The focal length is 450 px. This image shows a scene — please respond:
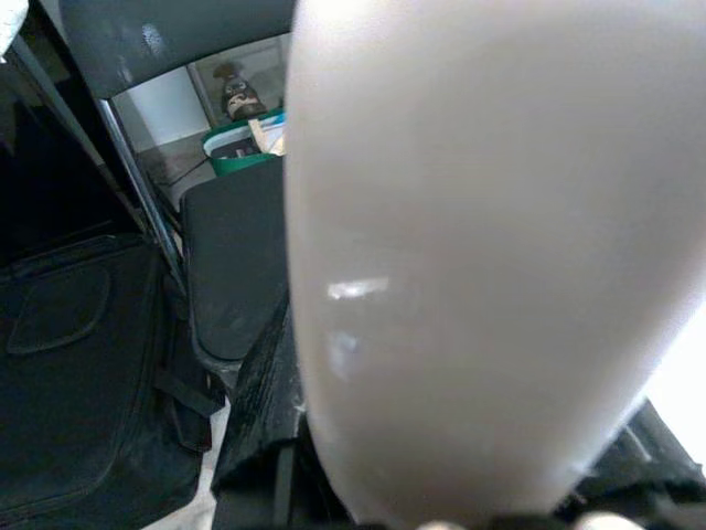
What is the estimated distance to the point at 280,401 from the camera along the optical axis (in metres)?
0.066

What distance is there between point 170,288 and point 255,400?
848mm

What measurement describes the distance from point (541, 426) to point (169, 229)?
62.8 cm

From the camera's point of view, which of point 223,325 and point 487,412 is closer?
point 487,412

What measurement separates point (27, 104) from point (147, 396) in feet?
1.808

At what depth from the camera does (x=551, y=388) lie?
6.1 cm

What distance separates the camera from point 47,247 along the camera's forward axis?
0.866 m

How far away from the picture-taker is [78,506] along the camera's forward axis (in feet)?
1.978

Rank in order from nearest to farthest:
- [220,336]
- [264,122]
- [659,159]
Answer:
1. [659,159]
2. [220,336]
3. [264,122]

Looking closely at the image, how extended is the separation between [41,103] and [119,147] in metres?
0.347

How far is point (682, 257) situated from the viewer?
0.058 meters

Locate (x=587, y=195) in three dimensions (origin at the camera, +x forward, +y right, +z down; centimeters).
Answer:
(5.6, 2.9, -0.8)

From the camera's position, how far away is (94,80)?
1.758 ft

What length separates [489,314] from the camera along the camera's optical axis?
61 millimetres

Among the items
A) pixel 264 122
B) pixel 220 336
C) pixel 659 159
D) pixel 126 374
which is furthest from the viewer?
pixel 264 122

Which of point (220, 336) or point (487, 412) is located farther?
point (220, 336)

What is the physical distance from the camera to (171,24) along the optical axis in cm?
54.7

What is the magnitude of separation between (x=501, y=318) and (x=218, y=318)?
0.456m

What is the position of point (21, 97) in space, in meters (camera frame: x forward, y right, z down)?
(0.764, -0.569, -0.274)

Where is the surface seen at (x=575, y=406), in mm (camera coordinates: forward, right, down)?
(62, 31, 21)

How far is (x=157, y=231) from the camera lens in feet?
1.967

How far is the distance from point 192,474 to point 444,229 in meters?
0.853

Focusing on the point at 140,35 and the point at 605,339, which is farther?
the point at 140,35
